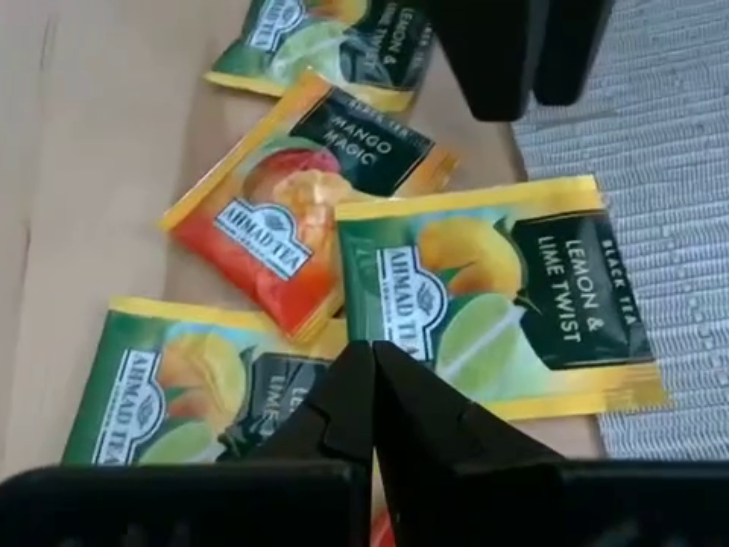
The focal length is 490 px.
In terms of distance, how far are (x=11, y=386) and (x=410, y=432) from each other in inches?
5.55

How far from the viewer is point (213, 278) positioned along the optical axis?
0.498 feet

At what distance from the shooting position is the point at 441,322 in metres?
0.14

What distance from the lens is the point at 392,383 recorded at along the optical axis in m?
0.08

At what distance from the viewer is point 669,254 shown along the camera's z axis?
0.14 metres

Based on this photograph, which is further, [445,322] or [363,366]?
[445,322]

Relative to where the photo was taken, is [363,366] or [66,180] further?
[66,180]

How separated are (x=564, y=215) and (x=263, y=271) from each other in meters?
0.09

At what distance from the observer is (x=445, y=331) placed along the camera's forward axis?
0.14 meters

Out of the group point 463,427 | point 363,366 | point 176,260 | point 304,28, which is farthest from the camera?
point 304,28

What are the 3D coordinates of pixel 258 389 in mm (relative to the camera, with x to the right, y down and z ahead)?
(-30, 32, 136)

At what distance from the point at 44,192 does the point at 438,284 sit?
0.485ft

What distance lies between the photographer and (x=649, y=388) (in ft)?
0.41

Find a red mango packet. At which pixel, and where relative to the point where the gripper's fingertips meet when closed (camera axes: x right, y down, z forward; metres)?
(290, 213), offset (-0.026, -0.037, 0.044)

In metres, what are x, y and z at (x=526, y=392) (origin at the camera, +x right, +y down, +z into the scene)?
(0.041, 0.030, 0.129)

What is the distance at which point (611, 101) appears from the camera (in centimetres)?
15.9

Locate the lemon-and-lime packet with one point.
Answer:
[359,328]

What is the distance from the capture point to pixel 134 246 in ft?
0.53

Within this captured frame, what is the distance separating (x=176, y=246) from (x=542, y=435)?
12.1 cm
